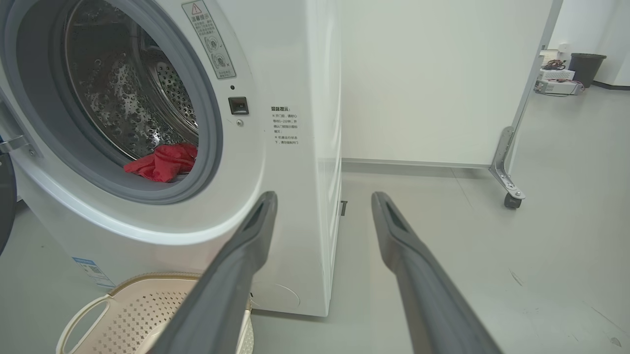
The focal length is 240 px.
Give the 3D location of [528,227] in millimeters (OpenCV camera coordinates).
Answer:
(677, 106, 734)

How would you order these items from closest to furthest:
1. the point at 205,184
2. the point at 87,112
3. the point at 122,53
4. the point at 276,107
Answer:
1. the point at 276,107
2. the point at 205,184
3. the point at 87,112
4. the point at 122,53

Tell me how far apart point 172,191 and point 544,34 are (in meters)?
1.06

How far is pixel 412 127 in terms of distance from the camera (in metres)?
0.88

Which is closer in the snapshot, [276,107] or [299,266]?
[276,107]

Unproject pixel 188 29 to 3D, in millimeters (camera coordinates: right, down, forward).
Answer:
(-138, -180, 256)

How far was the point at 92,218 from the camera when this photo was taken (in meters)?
0.43

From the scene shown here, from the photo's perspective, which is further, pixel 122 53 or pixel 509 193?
pixel 509 193

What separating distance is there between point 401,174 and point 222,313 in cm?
106.7

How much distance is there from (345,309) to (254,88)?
0.50m

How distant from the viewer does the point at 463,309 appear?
62 millimetres

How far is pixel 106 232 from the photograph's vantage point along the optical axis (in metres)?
0.45

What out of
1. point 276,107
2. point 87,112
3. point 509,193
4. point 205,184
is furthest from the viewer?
point 509,193

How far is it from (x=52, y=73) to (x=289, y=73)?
0.41m

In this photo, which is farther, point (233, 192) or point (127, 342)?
point (127, 342)

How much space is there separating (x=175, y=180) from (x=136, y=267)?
8.83 inches

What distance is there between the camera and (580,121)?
1457 mm

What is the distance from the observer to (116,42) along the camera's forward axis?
570 mm

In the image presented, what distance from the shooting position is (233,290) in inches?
2.64

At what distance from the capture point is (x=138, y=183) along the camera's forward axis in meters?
0.42

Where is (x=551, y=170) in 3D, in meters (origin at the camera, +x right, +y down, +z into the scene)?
(1.022, -0.100, 0.990)

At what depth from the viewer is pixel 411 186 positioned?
95.9cm

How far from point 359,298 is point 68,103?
2.302 feet
